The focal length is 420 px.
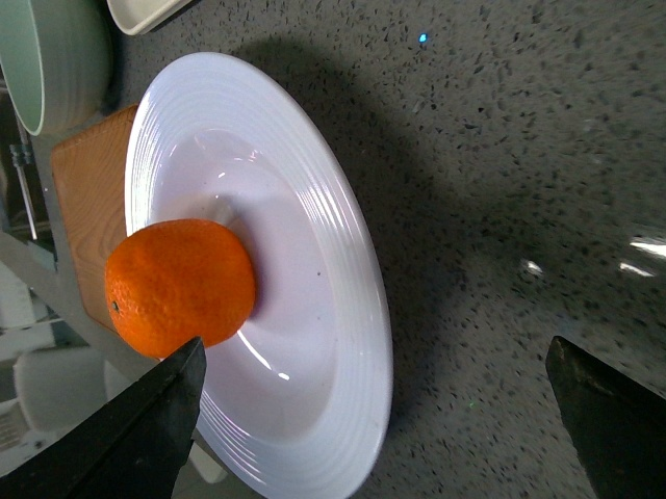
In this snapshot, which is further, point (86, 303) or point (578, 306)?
point (86, 303)

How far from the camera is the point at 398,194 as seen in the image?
0.506 ft

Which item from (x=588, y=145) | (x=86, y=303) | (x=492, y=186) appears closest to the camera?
(x=588, y=145)

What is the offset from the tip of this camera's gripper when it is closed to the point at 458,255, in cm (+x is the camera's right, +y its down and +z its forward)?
(3.5, -2.2, 4.2)

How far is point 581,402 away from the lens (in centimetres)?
8.9

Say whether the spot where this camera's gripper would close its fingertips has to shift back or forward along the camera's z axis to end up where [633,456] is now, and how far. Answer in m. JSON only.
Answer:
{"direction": "back", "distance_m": 0.024}

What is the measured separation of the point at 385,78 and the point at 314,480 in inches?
6.59

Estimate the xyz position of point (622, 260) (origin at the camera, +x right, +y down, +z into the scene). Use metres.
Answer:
(0.076, 0.001, 0.108)

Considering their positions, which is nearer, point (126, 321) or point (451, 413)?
point (451, 413)

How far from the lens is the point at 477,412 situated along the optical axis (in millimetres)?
152

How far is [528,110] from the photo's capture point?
0.115 meters

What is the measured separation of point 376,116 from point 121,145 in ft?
0.794

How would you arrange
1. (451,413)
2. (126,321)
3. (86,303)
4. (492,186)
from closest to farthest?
(492,186) < (451,413) < (126,321) < (86,303)

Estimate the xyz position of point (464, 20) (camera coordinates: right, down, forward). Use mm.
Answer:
(39, -70, 122)

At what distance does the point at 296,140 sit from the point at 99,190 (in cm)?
31.6

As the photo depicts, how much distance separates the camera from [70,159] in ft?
1.396

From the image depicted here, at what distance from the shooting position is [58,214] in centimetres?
55.6

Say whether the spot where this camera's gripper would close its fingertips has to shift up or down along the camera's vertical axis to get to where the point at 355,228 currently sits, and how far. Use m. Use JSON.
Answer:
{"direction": "up", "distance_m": 0.030}

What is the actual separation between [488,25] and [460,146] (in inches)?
1.35

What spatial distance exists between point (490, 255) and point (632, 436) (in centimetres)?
6.7

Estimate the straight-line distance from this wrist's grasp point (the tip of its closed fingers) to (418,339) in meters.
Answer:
0.070

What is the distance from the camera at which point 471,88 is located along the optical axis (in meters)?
0.125

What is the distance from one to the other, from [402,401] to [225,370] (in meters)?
0.117

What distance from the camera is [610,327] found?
114mm

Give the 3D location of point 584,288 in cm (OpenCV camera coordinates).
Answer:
(7.1, 1.0, 11.7)

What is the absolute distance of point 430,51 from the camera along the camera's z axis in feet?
0.432
